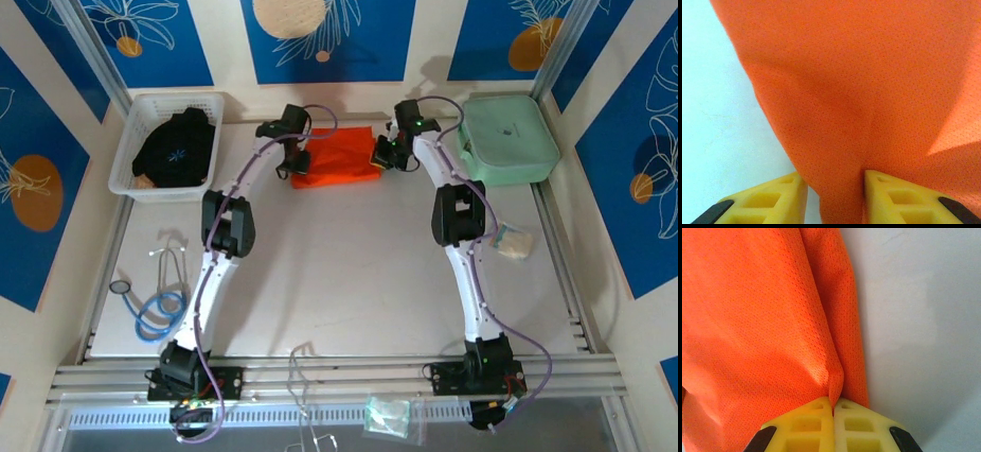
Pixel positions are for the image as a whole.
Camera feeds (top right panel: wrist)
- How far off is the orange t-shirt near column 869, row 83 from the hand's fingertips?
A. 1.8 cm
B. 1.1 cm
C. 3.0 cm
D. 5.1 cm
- D
